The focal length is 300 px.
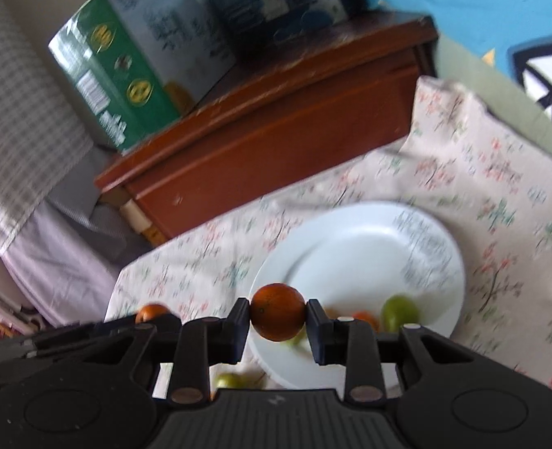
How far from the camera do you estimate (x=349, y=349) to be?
0.08m

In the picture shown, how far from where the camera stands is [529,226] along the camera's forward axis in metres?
0.20

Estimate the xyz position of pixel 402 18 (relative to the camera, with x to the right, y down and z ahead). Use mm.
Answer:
(150, -246, 279)

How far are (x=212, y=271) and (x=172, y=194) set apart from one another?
0.13 meters

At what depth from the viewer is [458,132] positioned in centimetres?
29.6

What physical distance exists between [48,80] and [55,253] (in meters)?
0.44

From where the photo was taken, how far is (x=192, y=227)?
1.529 feet

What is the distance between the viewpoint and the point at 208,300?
1.167 ft

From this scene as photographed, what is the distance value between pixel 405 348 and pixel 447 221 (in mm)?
237

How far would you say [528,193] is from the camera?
19.6cm

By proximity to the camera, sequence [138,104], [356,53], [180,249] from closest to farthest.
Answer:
[356,53] < [138,104] < [180,249]

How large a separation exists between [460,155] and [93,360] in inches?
14.62

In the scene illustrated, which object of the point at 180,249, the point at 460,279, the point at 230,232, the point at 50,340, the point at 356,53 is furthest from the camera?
the point at 180,249

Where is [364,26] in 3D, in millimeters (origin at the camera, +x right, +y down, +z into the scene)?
(112, -253, 317)

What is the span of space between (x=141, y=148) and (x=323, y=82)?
0.779 feet

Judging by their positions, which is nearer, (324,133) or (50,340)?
(50,340)

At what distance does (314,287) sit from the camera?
0.29 metres

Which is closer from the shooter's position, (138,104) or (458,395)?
(458,395)

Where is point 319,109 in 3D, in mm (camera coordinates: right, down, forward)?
(52, -138, 347)

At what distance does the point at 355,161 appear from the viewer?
39.0 centimetres

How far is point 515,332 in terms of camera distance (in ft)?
0.55

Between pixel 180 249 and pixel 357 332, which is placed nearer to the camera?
pixel 357 332

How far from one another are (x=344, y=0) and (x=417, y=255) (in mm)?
431
